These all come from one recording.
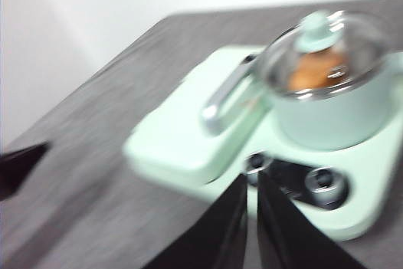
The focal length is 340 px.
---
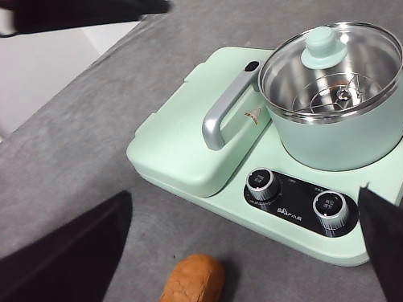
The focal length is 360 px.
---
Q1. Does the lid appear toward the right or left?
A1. right

